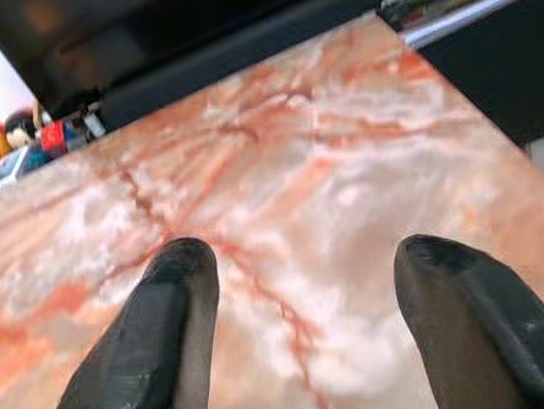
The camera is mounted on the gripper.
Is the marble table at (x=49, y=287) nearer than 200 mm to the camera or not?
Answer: No
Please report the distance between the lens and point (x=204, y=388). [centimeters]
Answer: 7.8 cm
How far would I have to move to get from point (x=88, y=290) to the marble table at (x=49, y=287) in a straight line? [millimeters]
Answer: 64 mm
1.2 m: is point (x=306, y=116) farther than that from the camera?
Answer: No
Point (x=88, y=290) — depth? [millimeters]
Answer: 438 mm
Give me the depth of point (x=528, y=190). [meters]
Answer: 0.318 m
